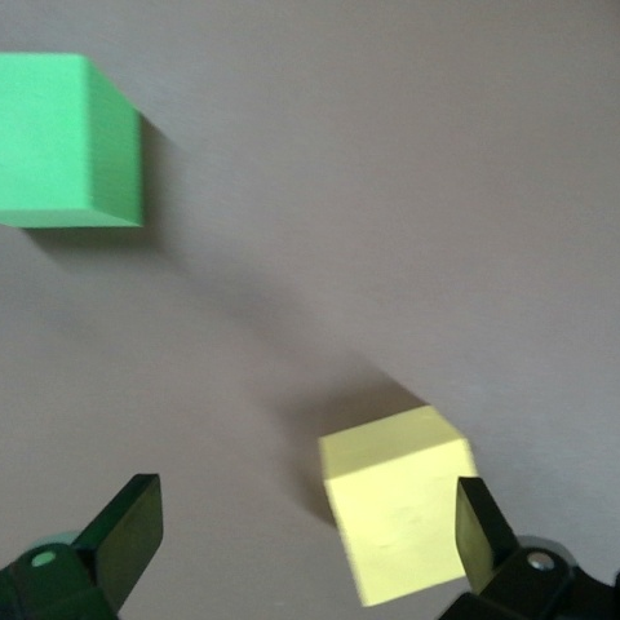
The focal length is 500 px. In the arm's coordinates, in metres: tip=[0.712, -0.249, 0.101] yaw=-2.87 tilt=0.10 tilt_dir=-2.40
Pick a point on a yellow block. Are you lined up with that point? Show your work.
Yellow block: at (392, 468)
Where the gripper would land: (303, 423)
Offset right in the picture ≈ 0.037 m
Offset up in the picture ≈ -0.006 m
Picture right, in the arm's axes = (cos(yaw), sin(yaw)) = (cos(-2.87), sin(-2.87)) = (-0.963, -0.268)
Picture up, in the arm's axes = (-sin(yaw), cos(yaw)) = (0.268, -0.963)
Move = offset right × picture right + offset up × picture up = 0.037 × (-0.963, -0.268) + (-0.006) × (0.268, -0.963) = (-0.037, -0.004) m
Goal = tip + move = (0.712, -0.249) + (-0.037, -0.004) = (0.675, -0.253) m
Distance to move = √((-0.037)² + (-0.004)²) = 0.037 m
Lined up (within 0.02 m)? 0.037 ≥ 0.02, so no
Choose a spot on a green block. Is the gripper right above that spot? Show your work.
Green block: at (35, 136)
Where the gripper would land: (303, 423)
Offset right in the picture ≈ -0.103 m
Offset up in the picture ≈ 0.134 m
Picture right, in the arm's axes = (cos(yaw), sin(yaw)) = (cos(-2.87), sin(-2.87)) = (-0.963, -0.268)
Picture up, in the arm's axes = (-sin(yaw), cos(yaw)) = (0.268, -0.963)
Move = offset right × picture right + offset up × picture up = -0.103 × (-0.963, -0.268) + 0.134 × (0.268, -0.963) = (0.135, -0.101) m
Goal = tip + move = (0.712, -0.249) + (0.135, -0.101) = (0.847, -0.350) m
Distance to move = √(0.135² + (-0.101)²) = 0.169 m
Lined up (within 0.02 m)? 0.169 ≥ 0.02, so no
